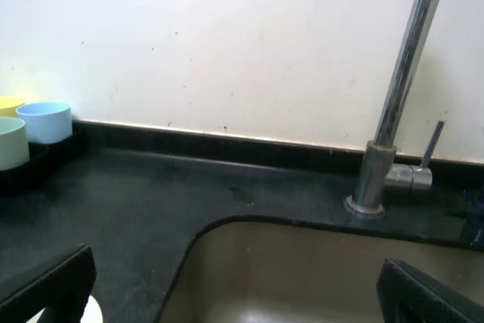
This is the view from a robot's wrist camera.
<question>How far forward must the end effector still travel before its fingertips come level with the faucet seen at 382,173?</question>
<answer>0.246 m.</answer>
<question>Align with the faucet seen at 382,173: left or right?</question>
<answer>Right.</answer>
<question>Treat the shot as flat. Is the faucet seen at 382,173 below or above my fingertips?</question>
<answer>Above.</answer>
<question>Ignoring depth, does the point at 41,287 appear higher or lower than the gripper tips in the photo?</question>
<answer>Lower.</answer>
